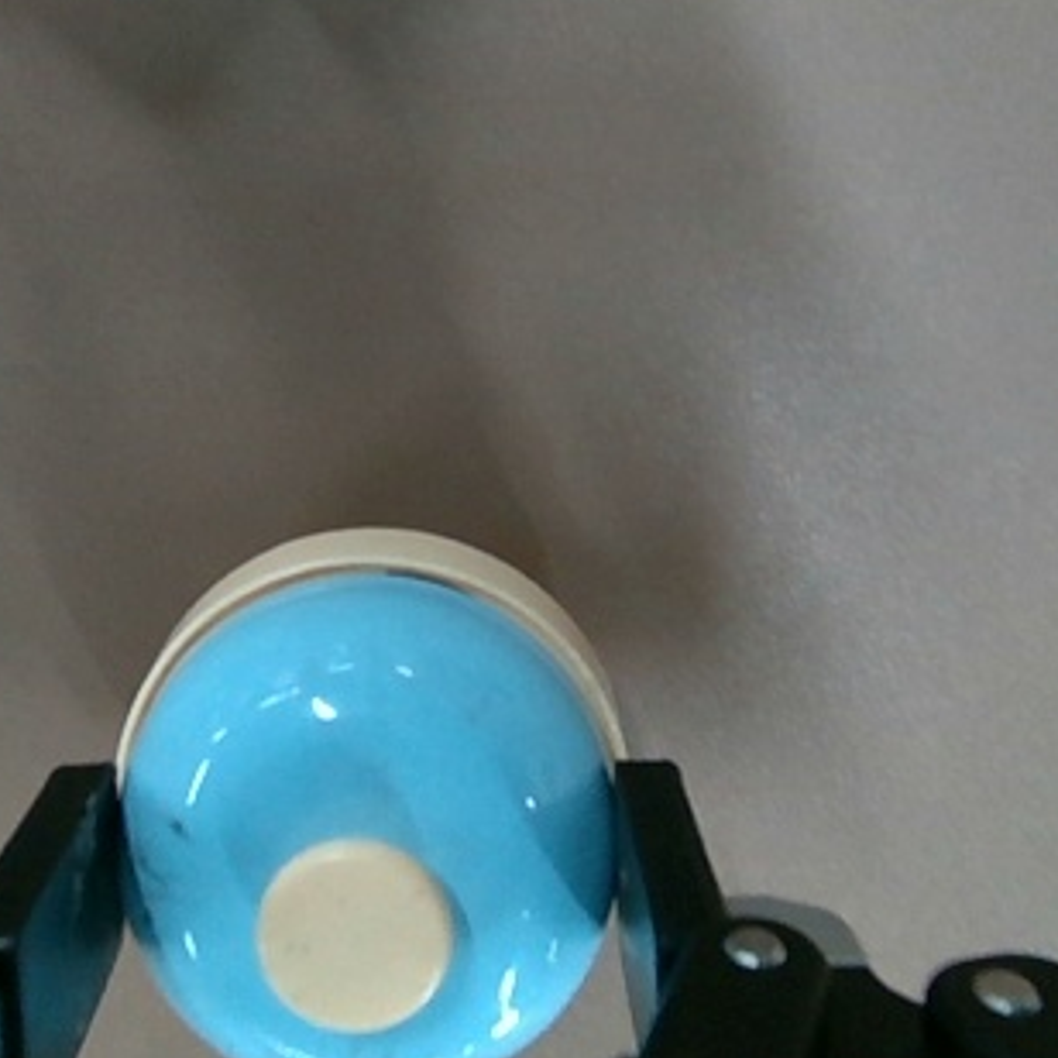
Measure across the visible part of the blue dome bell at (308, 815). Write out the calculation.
Physical span: about 5.4 cm
Edges: (125, 815), (616, 815)
Span in pixels = 616 - 125 = 491 px
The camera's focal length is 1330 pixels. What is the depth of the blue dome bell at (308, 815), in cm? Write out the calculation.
Distance = focal length * physical span / span in pixels = 1330 * 5.4 / 491 = 14.6 cm
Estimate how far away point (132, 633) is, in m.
0.189
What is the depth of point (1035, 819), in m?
0.186
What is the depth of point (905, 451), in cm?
18.1
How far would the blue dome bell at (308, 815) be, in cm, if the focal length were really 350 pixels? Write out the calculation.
Distance = focal length * physical span / span in pixels = 350 * 5.4 / 491 = 3.8 cm
